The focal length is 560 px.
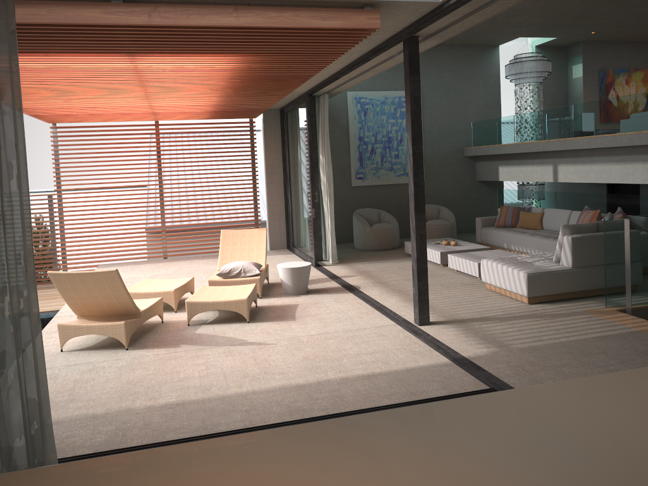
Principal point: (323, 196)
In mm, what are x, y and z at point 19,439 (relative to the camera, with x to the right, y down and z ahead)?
(-1739, 1389, 3192)

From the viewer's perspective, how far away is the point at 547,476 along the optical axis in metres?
1.36

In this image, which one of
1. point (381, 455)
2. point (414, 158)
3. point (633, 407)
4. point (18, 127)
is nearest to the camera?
point (381, 455)

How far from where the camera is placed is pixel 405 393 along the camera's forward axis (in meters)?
4.12

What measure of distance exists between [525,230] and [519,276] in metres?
3.77

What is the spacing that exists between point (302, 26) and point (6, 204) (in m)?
2.43

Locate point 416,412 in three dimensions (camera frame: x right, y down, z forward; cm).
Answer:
(29, 67, 174)

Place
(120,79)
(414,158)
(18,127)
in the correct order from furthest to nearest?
(120,79), (414,158), (18,127)

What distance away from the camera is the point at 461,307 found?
6411mm

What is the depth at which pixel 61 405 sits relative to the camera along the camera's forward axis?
421cm

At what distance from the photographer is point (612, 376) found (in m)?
1.94

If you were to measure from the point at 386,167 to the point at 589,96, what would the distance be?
514cm

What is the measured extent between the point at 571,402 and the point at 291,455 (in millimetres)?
903

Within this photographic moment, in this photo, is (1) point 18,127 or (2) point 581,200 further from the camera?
(2) point 581,200

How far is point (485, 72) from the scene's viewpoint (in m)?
12.9

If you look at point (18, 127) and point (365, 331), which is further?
point (365, 331)

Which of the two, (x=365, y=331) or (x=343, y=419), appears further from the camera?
(x=365, y=331)

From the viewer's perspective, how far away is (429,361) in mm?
4765

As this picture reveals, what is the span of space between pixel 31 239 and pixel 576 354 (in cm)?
423

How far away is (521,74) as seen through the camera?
12612 mm

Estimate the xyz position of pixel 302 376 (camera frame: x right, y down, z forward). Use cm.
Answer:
(-17, 147, 457)

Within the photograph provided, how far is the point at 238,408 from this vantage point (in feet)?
13.2

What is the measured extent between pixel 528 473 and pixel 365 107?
36.5ft
